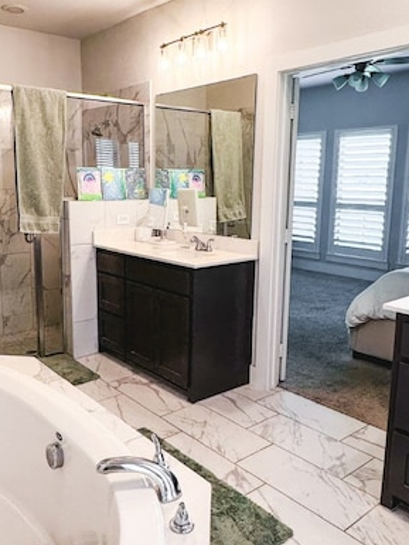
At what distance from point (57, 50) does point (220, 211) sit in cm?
243

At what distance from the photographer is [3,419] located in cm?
194

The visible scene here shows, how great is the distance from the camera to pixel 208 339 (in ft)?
9.54

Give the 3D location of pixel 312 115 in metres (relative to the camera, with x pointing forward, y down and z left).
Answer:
(6.46, -2.07, -1.37)

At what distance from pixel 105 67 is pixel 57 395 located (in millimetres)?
3223

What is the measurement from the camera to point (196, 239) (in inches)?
130

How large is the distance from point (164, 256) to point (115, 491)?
177 cm

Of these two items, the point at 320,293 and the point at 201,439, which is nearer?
the point at 201,439

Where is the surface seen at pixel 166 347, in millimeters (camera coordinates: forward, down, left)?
(3021, 463, 256)

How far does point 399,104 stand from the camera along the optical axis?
566 cm

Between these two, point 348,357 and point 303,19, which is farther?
point 348,357

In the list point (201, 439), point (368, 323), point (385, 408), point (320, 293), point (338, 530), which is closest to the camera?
point (338, 530)

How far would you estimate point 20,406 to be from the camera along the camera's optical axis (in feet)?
6.10

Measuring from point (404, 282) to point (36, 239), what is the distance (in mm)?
2660

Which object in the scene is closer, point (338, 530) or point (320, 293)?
point (338, 530)

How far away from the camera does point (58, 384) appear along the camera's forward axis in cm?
205

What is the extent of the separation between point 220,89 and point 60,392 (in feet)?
7.15

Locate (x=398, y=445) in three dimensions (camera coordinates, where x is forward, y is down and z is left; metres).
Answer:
(1.99, 0.67, -0.74)

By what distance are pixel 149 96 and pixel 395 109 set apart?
3.32 meters

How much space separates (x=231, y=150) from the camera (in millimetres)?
3139

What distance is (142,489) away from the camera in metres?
1.32

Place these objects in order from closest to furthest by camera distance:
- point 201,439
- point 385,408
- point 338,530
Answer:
point 338,530
point 201,439
point 385,408

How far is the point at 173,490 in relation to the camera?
1.29 metres
